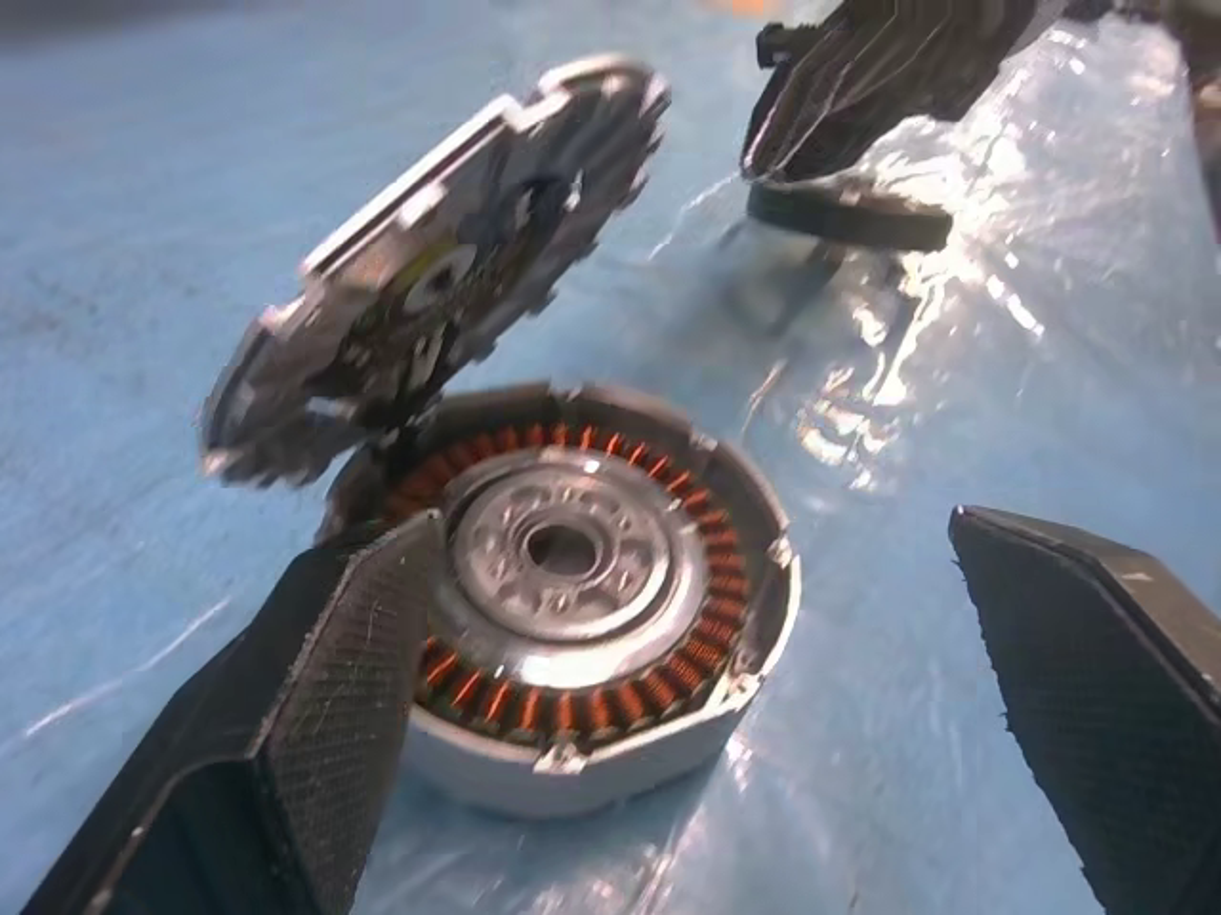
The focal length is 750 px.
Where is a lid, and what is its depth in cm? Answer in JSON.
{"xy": [460, 248], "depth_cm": 11.5}
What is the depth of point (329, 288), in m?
0.091
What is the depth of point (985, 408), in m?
0.258
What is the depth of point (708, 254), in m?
0.307
